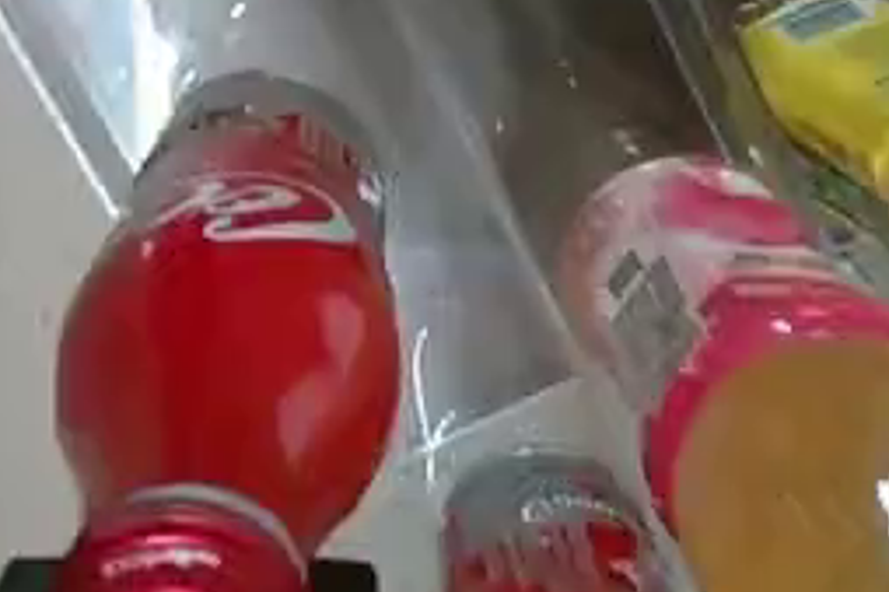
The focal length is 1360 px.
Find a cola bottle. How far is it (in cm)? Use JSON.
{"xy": [232, 327], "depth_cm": 18.1}
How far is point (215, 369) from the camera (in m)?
0.175
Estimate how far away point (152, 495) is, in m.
0.145
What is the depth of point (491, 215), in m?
0.321
